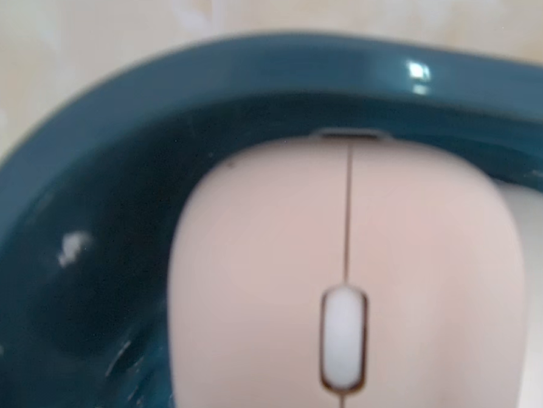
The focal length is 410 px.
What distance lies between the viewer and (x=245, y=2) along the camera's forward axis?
106mm

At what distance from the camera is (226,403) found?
64mm

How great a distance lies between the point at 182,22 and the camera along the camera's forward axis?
0.356 ft

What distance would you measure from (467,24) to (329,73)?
77 millimetres

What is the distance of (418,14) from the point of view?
10.1cm

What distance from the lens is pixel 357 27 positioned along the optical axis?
103mm

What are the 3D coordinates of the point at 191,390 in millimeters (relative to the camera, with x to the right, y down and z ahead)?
(-12, 27, 65)

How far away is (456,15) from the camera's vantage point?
0.327 feet

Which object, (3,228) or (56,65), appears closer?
(3,228)

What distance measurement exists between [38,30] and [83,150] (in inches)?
3.14

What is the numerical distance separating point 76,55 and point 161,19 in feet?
0.08

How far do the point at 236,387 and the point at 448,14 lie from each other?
0.10 meters

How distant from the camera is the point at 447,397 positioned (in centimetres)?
5.7

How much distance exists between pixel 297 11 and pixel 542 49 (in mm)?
65

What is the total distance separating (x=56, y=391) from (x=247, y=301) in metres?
0.04

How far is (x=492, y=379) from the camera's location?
5.6 cm

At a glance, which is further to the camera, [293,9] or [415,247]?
[293,9]

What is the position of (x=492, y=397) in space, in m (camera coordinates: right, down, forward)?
(0.034, 0.028, 0.057)

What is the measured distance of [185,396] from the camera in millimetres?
66

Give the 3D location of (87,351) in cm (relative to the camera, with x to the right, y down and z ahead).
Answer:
(-3.3, 2.6, 8.4)
